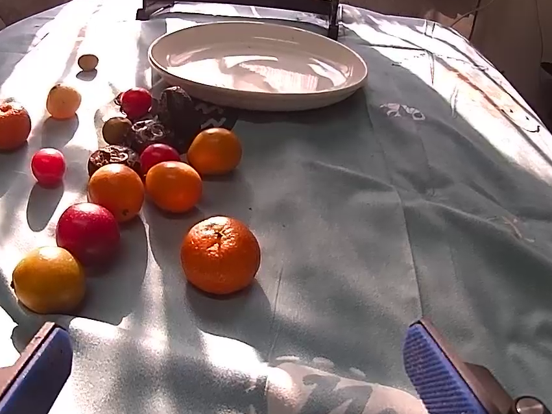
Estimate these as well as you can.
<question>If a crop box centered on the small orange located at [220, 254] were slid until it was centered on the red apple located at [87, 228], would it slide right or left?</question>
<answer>left</answer>
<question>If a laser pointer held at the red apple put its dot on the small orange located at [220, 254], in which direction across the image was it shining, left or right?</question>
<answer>right</answer>
